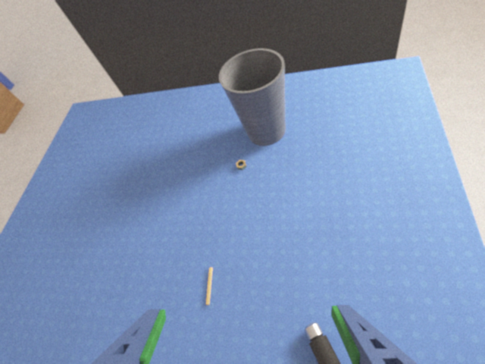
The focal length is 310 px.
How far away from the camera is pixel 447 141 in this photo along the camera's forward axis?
376 millimetres

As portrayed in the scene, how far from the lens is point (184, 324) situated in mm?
332

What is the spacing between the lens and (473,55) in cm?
148.2

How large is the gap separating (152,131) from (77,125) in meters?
0.172

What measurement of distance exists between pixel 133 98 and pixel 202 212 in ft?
1.018

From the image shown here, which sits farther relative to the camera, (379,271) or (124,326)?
(124,326)

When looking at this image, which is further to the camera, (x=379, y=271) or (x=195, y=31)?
(x=195, y=31)

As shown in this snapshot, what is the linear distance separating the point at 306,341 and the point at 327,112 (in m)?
0.305

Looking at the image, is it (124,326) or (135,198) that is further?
(135,198)

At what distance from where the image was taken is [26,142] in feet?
6.486

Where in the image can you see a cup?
[262,102]

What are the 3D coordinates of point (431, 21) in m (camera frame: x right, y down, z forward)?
(1.045, -0.886, 1.686)

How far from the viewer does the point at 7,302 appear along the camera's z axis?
1.316ft

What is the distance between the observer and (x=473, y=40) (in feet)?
5.043

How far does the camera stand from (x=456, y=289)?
0.289 meters

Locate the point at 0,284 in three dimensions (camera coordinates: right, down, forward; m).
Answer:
(-0.333, 0.141, 0.420)

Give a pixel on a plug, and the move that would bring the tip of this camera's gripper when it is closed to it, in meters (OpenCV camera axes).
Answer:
[321,345], offset (0.069, 0.098, 0.160)

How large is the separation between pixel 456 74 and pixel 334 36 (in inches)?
46.81

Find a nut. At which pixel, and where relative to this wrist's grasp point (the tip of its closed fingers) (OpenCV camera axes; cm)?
(239, 163), offset (-0.6, -7.6, 31.6)

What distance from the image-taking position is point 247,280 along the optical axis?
34.1 cm
